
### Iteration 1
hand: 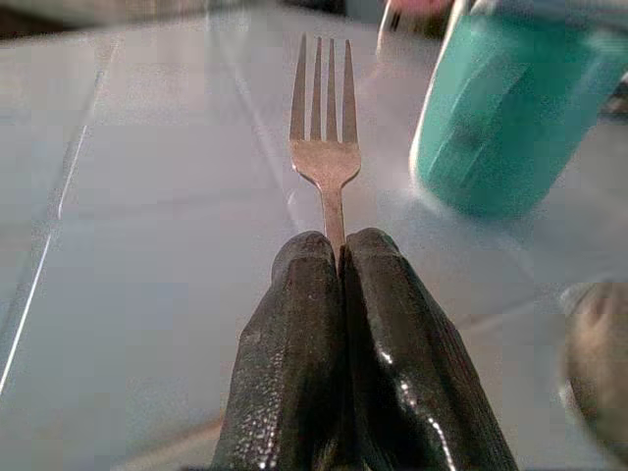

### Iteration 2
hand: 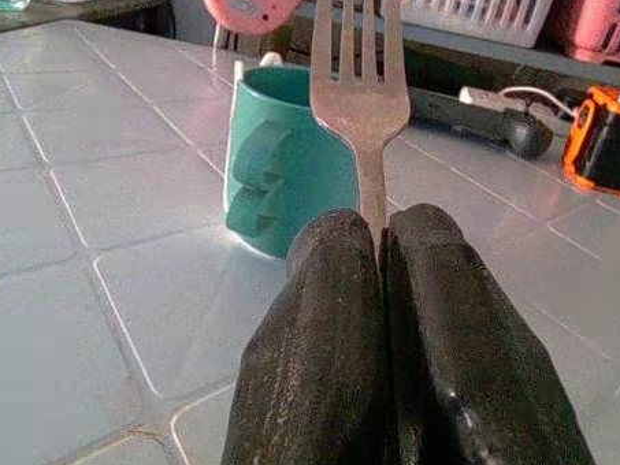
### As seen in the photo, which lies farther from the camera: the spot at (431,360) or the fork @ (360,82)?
fork @ (360,82)

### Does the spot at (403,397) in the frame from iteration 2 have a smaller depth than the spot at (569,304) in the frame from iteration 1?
Yes

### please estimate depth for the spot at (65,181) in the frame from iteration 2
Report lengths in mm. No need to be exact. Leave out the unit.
347

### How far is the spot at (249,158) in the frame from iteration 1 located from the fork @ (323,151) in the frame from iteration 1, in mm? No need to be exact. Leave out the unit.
124

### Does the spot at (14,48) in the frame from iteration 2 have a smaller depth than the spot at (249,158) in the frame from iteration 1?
No

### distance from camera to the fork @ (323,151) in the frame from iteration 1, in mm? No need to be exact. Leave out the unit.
129

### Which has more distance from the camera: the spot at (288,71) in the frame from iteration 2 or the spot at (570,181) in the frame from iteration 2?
spot at (570,181) in the frame from iteration 2

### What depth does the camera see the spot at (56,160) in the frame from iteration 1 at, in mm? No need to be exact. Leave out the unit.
211

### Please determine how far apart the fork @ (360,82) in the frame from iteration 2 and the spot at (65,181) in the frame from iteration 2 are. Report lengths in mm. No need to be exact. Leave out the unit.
274

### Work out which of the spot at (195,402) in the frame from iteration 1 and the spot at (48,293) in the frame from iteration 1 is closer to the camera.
spot at (195,402) in the frame from iteration 1

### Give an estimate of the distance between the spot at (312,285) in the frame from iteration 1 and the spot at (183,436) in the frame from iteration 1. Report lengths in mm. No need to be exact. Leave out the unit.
75

